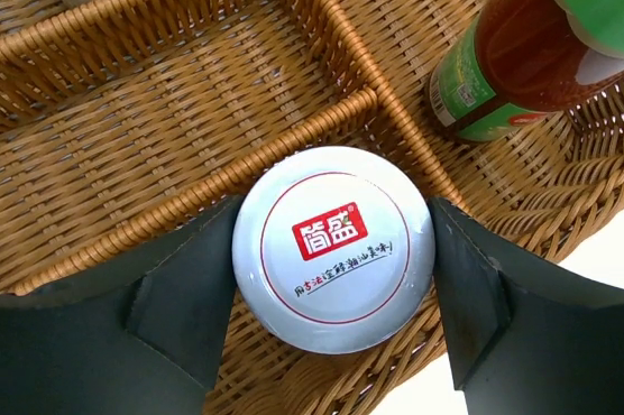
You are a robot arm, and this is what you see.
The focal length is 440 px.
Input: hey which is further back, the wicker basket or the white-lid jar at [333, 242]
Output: wicker basket
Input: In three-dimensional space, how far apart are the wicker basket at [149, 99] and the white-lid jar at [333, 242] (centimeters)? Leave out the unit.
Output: 14.7
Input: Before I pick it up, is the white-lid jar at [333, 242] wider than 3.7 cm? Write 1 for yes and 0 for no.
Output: 1
